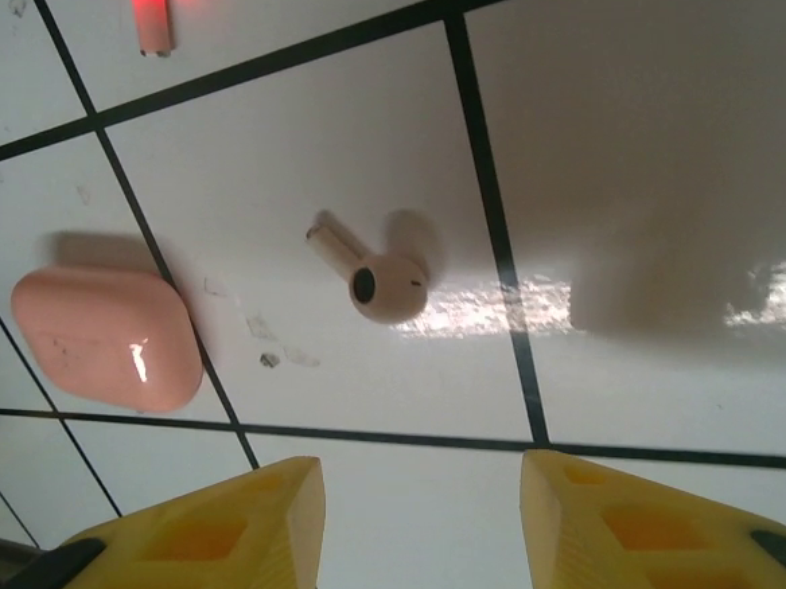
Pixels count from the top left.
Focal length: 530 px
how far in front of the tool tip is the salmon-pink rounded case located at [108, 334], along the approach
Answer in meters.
For the fingertips to be even with the salmon-pink rounded case located at [108, 334], the arm must advance 0.054 meters.
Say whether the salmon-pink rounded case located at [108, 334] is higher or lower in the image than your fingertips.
In the image, the salmon-pink rounded case located at [108, 334] appears higher than the fingertips.
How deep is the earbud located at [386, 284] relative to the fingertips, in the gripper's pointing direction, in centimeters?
Along the gripper's pointing direction, the earbud located at [386, 284] lies ahead of the fingertips by 3.1 centimeters.
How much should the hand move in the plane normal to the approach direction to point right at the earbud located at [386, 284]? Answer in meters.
Aligning the claw with the earbud located at [386, 284] in the gripper's frame takes 0.007 meters to the left and 0.023 meters up.
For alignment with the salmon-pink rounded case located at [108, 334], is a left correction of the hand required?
yep
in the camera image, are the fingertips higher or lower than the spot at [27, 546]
The fingertips are higher in the camera image.
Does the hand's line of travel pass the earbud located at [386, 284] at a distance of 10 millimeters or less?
nope
